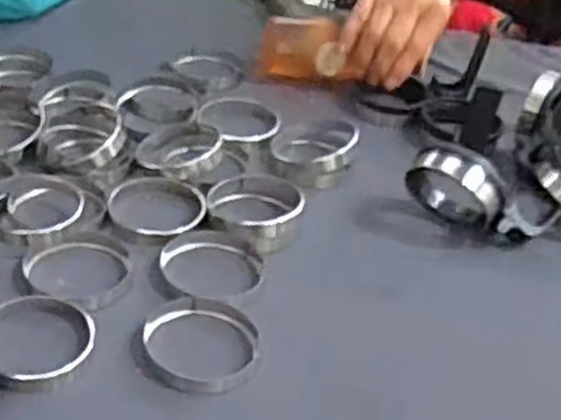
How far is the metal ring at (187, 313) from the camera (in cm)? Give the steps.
Edges: (136, 342), (260, 342)
Actual size ≈ 7.7 cm
Size in pixels = 260 - 136 = 124 px
Focal length ≈ 840 px
Distance from the camera = focal length × actual size / size in pixels = 840 × 7.7 / 124 = 52.2 cm
